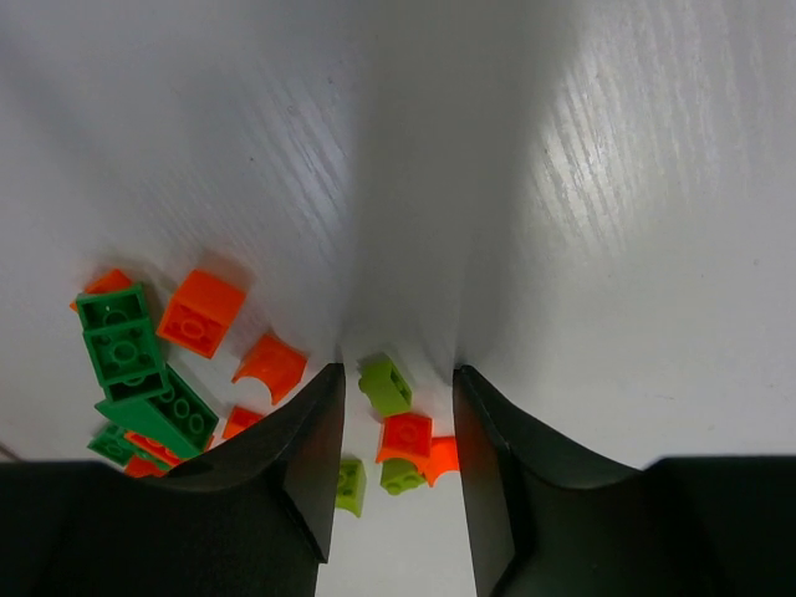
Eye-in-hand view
1. Is the x-value of the lime-green brick at pixel x=352, y=481 larger than that of the orange brick at pixel x=203, y=307 in the image?
yes
2. In a left-right mirrored copy of the photo, which side of the lime-green brick at pixel x=352, y=481 is the orange brick at pixel x=203, y=307 on, left or right?
right
3. In a NumPy image array indexed as img[row, col] with row 0 at the top, is the row index of the orange brick at pixel x=203, y=307 smaller than that of the lime-green brick at pixel x=352, y=481?
yes
